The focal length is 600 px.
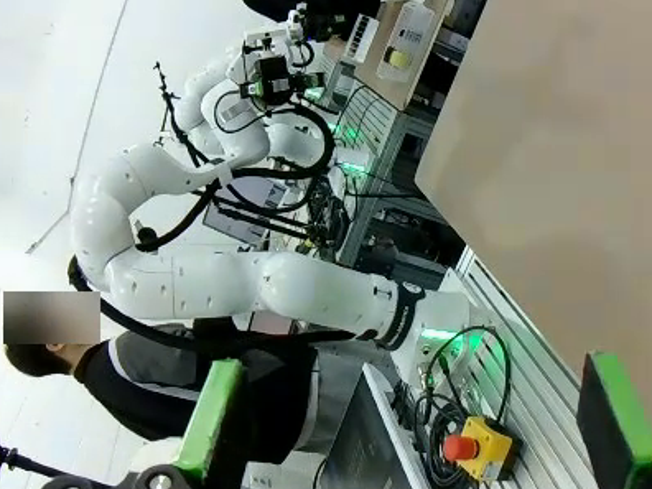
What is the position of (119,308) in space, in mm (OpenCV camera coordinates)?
(-343, 108, 949)

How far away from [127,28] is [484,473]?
3.792 meters

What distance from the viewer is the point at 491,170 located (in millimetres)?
865

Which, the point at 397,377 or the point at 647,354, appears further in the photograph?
the point at 397,377

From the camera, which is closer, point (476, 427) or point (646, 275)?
point (646, 275)

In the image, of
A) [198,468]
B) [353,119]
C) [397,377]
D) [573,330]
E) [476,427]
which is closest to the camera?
[198,468]

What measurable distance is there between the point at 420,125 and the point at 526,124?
51.01 inches

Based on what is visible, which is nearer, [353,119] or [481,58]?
[481,58]

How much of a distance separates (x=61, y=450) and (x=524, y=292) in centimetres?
224.1

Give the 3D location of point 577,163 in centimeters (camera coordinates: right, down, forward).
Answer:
(29.4, -9.3, 65.4)

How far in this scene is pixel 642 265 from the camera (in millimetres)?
501

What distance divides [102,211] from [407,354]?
0.585 meters

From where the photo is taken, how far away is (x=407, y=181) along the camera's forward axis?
2.244 metres

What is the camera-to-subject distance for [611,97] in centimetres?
61.5

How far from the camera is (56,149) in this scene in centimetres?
401.0

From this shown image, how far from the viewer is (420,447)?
1063mm

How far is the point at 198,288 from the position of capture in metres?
0.957

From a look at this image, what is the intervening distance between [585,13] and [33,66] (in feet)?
13.012

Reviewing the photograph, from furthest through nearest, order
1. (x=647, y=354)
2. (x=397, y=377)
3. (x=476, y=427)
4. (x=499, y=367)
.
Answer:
1. (x=397, y=377)
2. (x=499, y=367)
3. (x=476, y=427)
4. (x=647, y=354)

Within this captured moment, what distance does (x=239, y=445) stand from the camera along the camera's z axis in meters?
0.125

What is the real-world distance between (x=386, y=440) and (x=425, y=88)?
1.387 metres

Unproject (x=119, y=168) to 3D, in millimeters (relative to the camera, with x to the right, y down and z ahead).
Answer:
(-347, -121, 954)

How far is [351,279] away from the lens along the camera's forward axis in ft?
3.364
